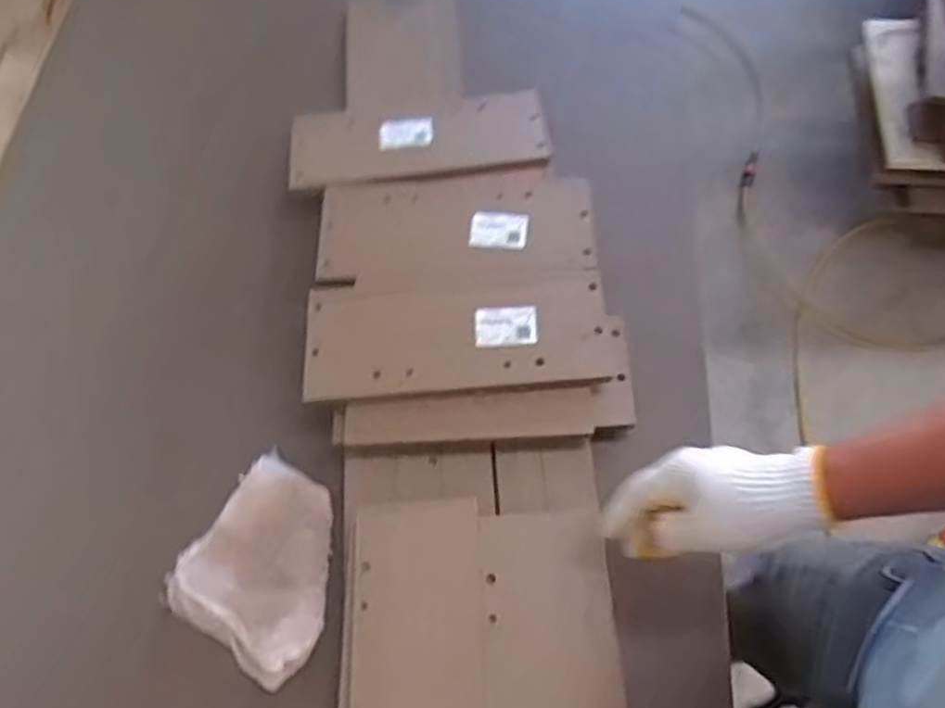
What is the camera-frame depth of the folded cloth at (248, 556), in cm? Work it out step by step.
Edge pixels: (328, 489), (211, 638)
Actual span parallel to the image plane ≈ 17.4 cm
Span in the image = √((328 − 211)² + (638 − 489)²) = 189 px
Focal length ≈ 740 px
Depth = focal length × actual span / span in the image = 740 × 17.4 / 189 = 68.1 cm
